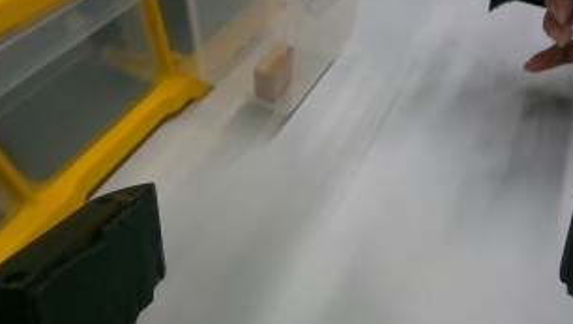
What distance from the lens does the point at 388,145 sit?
11.42 inches

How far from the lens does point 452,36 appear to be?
15.05 inches

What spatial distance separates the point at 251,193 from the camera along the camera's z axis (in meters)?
0.262

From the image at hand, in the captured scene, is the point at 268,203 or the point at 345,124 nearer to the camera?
the point at 268,203

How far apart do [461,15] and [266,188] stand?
28.9 cm

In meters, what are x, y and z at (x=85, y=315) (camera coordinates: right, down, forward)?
(-0.033, 0.025, 0.068)

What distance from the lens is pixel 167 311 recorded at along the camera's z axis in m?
0.213

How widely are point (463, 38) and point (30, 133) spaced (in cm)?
35.4

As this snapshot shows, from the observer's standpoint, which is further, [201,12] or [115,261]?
[201,12]

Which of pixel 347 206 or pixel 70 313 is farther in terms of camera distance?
pixel 347 206

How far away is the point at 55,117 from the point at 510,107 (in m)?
0.317

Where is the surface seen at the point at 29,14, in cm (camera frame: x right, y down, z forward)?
(-11.0, -6.3, 18.9)

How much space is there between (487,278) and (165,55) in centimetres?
24.7

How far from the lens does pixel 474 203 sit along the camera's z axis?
0.841 ft

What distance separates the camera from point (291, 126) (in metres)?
0.302

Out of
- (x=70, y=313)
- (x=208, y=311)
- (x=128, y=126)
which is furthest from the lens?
(x=128, y=126)

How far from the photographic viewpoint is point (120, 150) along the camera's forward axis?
264mm

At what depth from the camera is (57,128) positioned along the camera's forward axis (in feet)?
0.748

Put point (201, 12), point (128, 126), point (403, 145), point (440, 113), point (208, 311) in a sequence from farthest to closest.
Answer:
point (440, 113) → point (403, 145) → point (128, 126) → point (201, 12) → point (208, 311)

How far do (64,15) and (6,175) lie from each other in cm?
8.1

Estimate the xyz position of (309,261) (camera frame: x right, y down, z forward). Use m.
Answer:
(0.014, 0.057, 0.231)

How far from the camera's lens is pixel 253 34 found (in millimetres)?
239

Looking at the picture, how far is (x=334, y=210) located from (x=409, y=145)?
0.082 metres
